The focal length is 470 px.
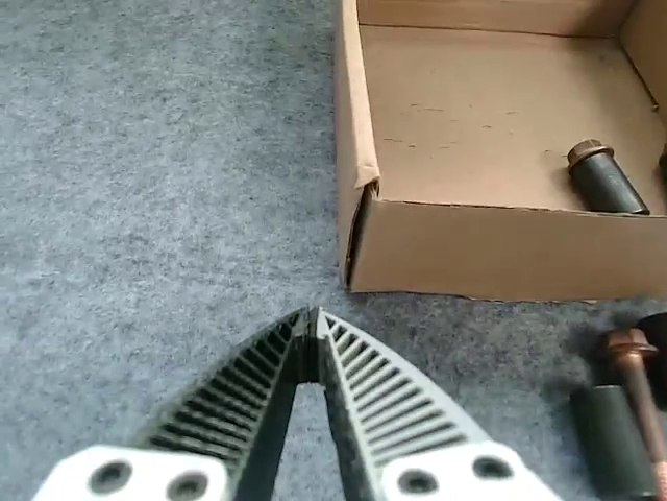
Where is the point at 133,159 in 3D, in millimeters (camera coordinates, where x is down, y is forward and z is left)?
(-41, 210, 89)

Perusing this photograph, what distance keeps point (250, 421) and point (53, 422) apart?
0.323 ft

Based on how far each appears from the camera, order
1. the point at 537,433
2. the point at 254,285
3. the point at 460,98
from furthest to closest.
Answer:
1. the point at 460,98
2. the point at 254,285
3. the point at 537,433

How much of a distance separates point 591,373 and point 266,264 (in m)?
0.127

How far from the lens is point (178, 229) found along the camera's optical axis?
19.2cm

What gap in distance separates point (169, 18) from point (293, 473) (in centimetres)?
24.7

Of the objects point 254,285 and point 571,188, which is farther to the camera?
point 571,188

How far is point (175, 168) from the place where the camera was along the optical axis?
8.21 inches

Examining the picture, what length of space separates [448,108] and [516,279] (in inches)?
4.28

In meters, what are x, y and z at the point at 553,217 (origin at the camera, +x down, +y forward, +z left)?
(-0.010, 0.136, -0.064)

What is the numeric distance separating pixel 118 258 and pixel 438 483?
0.503 ft

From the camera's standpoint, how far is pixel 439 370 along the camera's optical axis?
0.167 meters

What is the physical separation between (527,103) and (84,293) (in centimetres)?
22.4

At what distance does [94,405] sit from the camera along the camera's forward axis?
6.06 inches

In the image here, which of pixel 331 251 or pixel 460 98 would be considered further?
pixel 460 98

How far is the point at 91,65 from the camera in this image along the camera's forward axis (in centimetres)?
24.2

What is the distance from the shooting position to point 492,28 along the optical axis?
276 mm

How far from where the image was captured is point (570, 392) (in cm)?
16.6

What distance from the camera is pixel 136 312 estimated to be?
17.2cm

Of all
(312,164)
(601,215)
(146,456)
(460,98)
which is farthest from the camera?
(460,98)

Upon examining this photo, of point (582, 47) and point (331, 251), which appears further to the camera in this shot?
point (582, 47)

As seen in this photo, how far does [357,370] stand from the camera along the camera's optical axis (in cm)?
10.3

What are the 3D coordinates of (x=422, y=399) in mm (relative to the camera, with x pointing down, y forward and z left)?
(29, 92, -18)
